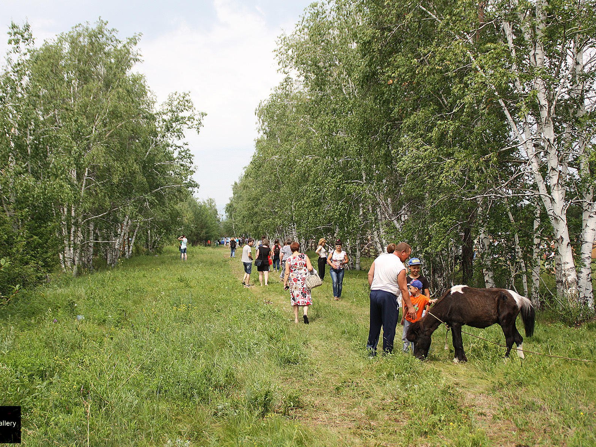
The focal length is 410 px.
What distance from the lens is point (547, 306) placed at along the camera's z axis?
9842 mm

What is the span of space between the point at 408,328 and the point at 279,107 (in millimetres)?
18122

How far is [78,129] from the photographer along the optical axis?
1783cm

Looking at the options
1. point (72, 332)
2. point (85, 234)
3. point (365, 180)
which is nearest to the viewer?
point (72, 332)

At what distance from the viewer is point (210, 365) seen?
18.6ft

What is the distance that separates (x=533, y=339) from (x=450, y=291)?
216 centimetres

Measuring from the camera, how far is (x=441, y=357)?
21.1 ft

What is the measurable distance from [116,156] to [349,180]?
1321cm

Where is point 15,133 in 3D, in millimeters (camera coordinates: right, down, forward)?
(-10969, -3487, 15649)

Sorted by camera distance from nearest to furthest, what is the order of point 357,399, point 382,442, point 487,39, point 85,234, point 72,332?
1. point 382,442
2. point 357,399
3. point 72,332
4. point 487,39
5. point 85,234

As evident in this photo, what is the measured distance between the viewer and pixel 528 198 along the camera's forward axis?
33.1 ft

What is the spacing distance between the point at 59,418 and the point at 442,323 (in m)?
5.64

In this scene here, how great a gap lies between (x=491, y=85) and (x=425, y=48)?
263 centimetres

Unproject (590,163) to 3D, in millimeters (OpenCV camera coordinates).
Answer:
(5859, -1205, 8556)

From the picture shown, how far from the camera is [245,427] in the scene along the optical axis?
3977mm

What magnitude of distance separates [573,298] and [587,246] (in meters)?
1.12

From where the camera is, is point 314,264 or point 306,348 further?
point 314,264

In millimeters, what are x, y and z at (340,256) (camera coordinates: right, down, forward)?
(1248, 984, 12302)

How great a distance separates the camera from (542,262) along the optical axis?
10437 mm

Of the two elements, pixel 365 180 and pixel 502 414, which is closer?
pixel 502 414

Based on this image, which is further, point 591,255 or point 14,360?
point 591,255

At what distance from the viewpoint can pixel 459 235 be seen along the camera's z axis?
39.0 feet

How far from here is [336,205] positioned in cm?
1526
